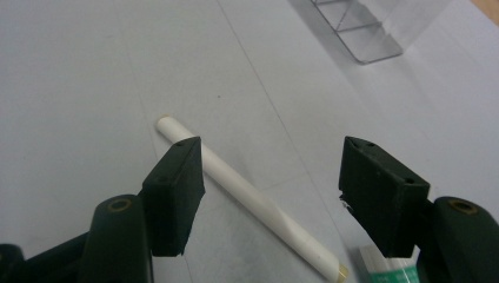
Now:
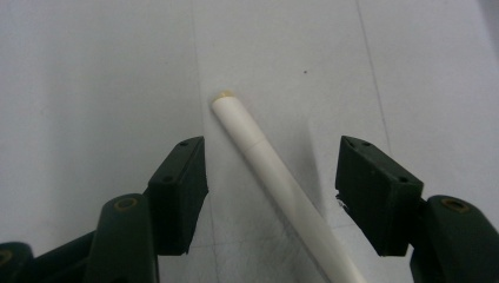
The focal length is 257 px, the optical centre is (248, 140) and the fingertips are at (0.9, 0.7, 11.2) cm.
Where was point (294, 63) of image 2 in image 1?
[211, 92]
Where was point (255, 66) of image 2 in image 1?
[184, 98]
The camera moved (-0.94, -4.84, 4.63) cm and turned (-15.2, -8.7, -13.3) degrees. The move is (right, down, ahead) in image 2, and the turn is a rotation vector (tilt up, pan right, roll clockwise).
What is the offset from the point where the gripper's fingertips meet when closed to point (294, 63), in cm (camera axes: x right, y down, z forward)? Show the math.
Match in image 1: (211, 92)
Lens distortion: small
Corrected for the turn = (211, 92) rotated by (15.2, 8.7, 13.3) degrees = (270, 14)
Shift in y = 14 - 63 = -49 px
Pixels from centre = 14 - 140 = -126 px
Depth = (focal length · move down - pixels from centre · move ahead) / shift = (257 · (-4.84) - (-126) · 4.63) / (-49) = (-1243.88 - (-583.38)) / (-49) = -660.5 / (-49) = 13.5 cm
Right of the camera = (x - centre x) · depth / focal length = (294 - 248) · 13.5 / 257 = 2.4 cm
Down from the camera = (y - centre y) · depth / focal length = (63 - 140) · 13.5 / 257 = -4.0 cm
From the fingertips = (right, down, depth) - fingertips = (2.4, -4.0, 13.5) - (0.9, 0.7, 11.2) = (1.5, -4.7, 2.3) cm
Between the fingers? no
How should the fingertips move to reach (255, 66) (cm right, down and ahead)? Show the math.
Match in image 1: (184, 98)
Lens distortion: small
Corrected for the turn = (184, 98) rotated by (15.2, 8.7, 13.3) degrees = (241, 15)
Shift in y = 15 - 66 = -51 px
Pixels from centre = 15 - 140 = -125 px
Depth = (focal length · move down - pixels from centre · move ahead) / shift = (257 · (-4.84) - (-125) · 4.63) / (-51) = (-1243.88 - (-578.75)) / (-51) = -665.13 / (-51) = 13.0 cm
Right of the camera = (x - centre x) · depth / focal length = (255 - 248) · 13.0 / 257 = 0.4 cm
Down from the camera = (y - centre y) · depth / focal length = (66 - 140) · 13.0 / 257 = -3.7 cm
From the fingertips = (right, down, depth) - fingertips = (0.4, -3.7, 13.0) - (0.9, 0.7, 11.2) = (-0.5, -4.4, 1.8) cm
Between the fingers? no
